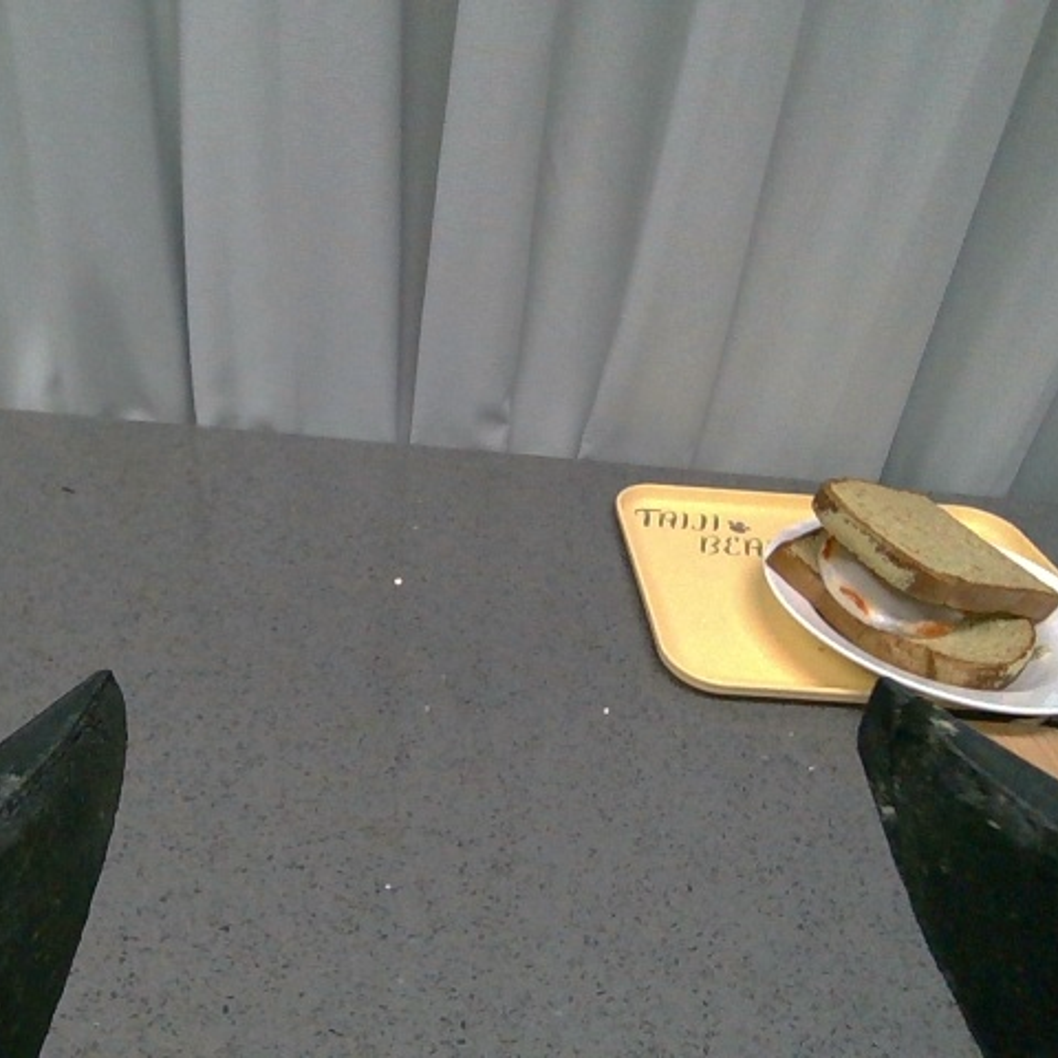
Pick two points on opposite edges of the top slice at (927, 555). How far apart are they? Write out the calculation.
Real size ≈ 12.6 cm
Endpoints: (829, 483), (1008, 614)
Size in the image = sqrt((1008 - 829)^2 + (614 - 483)^2) = 222 px
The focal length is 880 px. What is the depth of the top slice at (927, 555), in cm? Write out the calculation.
Distance from the camera = focal length * real size / size in the image = 880 * 12.6 / 222 = 49.9 cm
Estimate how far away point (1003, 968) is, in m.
0.08
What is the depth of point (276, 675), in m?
0.50
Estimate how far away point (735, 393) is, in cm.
70.3
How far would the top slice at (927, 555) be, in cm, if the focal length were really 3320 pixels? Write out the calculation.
Distance from the camera = focal length * real size / size in the image = 3320 * 12.6 / 222 = 188.4 cm
